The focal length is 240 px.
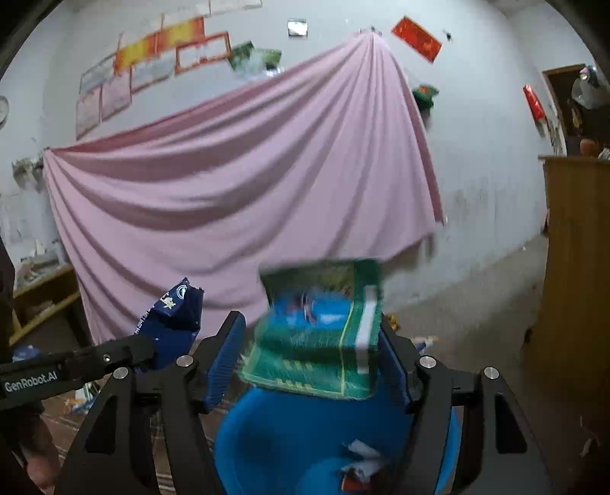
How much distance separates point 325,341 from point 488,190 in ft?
5.417

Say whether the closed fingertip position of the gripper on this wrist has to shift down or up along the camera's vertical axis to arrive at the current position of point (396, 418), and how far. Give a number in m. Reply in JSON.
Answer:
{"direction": "down", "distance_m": 0.215}

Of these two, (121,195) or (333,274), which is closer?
(333,274)

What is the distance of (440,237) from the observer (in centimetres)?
112.3

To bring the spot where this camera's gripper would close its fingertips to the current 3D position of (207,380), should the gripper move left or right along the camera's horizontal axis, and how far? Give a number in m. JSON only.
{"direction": "left", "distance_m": 0.034}

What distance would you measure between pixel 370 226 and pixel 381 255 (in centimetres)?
14.3

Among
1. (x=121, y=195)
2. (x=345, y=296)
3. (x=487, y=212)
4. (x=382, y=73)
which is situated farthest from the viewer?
(x=487, y=212)

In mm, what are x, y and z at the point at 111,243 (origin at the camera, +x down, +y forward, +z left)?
(-46, 752, 813)

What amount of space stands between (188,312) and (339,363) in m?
0.125

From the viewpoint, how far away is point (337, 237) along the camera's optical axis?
3.075 feet

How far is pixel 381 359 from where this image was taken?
3.54 inches

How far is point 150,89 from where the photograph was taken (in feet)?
2.386

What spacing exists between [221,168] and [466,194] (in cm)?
130.8

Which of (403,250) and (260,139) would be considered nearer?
(260,139)

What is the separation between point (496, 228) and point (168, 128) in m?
1.978

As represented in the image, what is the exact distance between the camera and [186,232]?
86.4 cm

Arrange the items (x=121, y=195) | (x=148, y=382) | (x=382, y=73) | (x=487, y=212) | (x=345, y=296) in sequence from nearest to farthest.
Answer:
(x=148, y=382), (x=345, y=296), (x=121, y=195), (x=382, y=73), (x=487, y=212)

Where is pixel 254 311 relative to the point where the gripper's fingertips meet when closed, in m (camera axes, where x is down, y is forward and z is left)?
(0.196, 0.783, 0.196)

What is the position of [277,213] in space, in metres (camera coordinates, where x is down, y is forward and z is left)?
(-0.157, 0.910, 0.097)

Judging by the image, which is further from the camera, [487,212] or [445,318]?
[487,212]

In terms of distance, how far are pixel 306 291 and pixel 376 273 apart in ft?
0.127

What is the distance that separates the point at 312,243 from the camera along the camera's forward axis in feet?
3.057

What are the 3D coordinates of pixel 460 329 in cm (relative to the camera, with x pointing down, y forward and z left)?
(34.2, 84.4, -71.3)

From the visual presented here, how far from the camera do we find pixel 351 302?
115 millimetres

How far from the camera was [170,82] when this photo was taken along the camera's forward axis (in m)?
0.742

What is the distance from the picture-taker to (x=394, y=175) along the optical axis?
0.933m

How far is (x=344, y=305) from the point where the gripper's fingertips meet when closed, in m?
0.027
